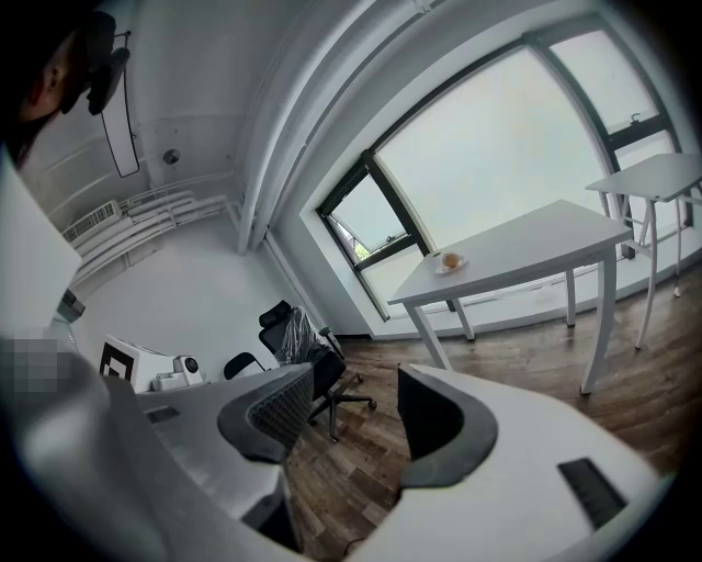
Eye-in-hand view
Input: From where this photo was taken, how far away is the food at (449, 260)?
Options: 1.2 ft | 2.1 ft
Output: 2.1 ft
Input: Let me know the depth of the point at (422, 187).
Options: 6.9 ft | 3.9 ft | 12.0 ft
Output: 3.9 ft
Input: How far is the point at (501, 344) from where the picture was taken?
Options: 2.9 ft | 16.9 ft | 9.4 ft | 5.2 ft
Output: 2.9 ft
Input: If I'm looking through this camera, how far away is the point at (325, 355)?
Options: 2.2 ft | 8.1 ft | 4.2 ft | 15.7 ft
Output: 4.2 ft
